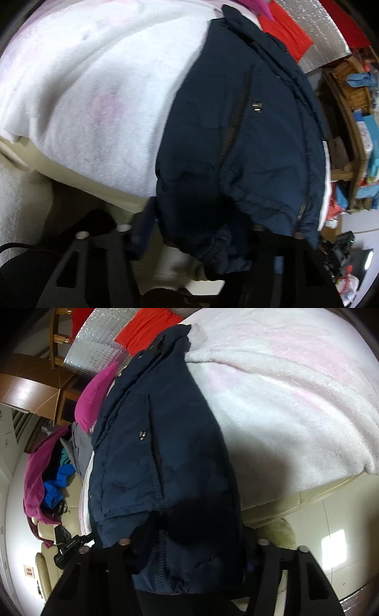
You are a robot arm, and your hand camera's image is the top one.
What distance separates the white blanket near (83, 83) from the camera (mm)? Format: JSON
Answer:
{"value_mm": 84}
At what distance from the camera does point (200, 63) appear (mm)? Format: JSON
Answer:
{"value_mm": 119}
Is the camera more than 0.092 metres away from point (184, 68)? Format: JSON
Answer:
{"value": true}
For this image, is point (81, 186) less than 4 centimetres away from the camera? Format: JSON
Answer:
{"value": false}
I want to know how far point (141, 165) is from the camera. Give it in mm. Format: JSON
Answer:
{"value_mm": 110}
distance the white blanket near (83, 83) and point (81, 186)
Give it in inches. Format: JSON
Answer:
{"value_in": 3.4}
